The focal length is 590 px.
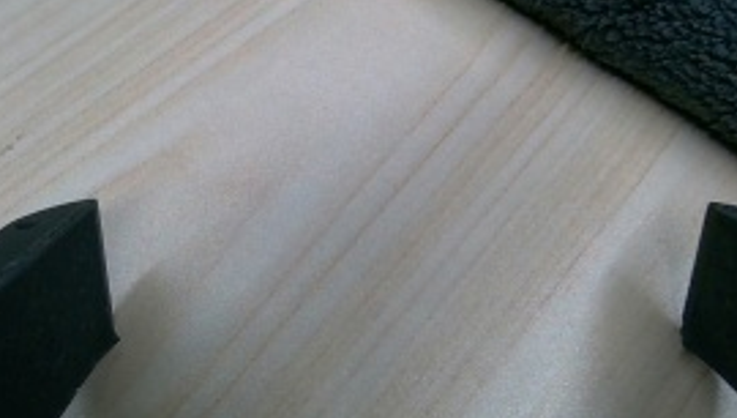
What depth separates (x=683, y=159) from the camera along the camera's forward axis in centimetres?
11.5

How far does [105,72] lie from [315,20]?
0.147 ft

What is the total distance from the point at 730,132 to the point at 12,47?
14.3cm

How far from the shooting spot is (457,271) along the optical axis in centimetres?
10.3

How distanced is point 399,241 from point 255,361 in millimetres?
32

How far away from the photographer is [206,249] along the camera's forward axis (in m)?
0.103

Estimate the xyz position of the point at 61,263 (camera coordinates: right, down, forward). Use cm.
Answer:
(-3.8, 0.7, 7.1)

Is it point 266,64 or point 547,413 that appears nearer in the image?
point 547,413

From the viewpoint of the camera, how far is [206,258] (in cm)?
10.3

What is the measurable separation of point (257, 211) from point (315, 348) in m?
0.026

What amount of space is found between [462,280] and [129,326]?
0.185 ft

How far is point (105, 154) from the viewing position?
0.110 m

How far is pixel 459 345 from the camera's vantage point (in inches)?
3.88

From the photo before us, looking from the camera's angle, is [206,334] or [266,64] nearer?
[206,334]

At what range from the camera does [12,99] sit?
11.4cm

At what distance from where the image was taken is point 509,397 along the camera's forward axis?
0.313 ft

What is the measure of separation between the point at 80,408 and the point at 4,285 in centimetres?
3.9

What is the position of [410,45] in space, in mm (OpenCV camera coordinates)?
(9, -34, 123)

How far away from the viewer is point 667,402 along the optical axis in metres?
0.096

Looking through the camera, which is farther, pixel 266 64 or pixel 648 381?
pixel 266 64

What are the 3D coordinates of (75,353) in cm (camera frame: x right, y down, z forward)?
(-3.7, 1.8, 7.5)
